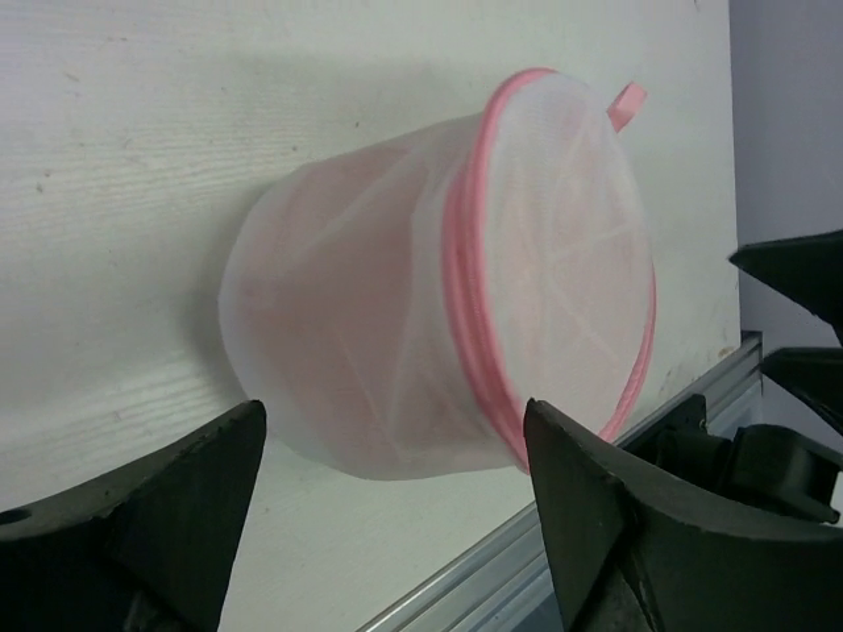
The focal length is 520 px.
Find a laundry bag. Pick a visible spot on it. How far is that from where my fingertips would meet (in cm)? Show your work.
Where the fingertips would meet: at (401, 405), depth ≈ 14.8 cm
Laundry bag: at (449, 273), depth ≈ 16.5 cm
Ahead = object depth - fingertip depth = 16.5 - 14.8 = 1.7 cm
Right of the fingertips ≈ 1.4 cm
Down from the fingertips ≈ -3.9 cm
Distance = √(ahead² + right² + down²) = √(1.7² + 1.4² + (-3.9)²) = 4.5 cm
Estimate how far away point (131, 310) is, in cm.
23.5
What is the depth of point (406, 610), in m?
0.349
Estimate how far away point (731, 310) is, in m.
0.669
